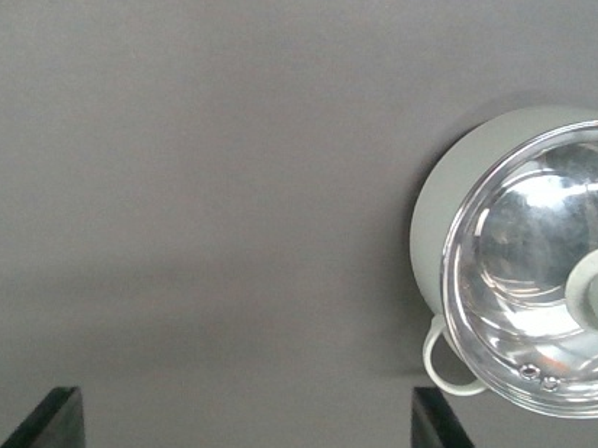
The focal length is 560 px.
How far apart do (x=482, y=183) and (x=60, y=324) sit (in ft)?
1.473

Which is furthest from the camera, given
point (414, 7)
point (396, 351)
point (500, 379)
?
point (396, 351)

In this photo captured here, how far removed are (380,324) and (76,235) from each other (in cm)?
33.0

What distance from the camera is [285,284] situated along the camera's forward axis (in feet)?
1.919

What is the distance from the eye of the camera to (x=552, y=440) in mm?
636

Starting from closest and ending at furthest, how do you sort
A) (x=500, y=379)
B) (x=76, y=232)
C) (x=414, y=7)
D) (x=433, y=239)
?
(x=500, y=379) → (x=433, y=239) → (x=414, y=7) → (x=76, y=232)

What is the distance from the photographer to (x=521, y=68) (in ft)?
1.754

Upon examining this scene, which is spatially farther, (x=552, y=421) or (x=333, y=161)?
(x=552, y=421)

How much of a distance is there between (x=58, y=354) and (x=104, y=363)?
51 mm

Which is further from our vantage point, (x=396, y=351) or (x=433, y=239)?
(x=396, y=351)

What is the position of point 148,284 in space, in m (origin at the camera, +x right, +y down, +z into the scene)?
(-0.158, 0.064, 0.582)

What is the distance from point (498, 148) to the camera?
1.488 ft

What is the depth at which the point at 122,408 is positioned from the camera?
0.618 metres

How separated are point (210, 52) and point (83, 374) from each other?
371 millimetres

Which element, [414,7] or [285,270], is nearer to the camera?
[414,7]

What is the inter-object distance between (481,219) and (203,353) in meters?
0.317

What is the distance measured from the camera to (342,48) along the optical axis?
0.527m

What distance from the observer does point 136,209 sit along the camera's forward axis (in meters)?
0.562

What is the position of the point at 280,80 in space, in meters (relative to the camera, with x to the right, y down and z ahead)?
(-0.018, -0.137, 0.533)

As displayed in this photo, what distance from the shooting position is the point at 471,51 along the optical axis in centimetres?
53.0

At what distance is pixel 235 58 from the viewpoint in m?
0.528

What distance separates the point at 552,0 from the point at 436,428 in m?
0.508

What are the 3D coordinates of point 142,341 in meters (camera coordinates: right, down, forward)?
(-0.169, 0.126, 0.598)
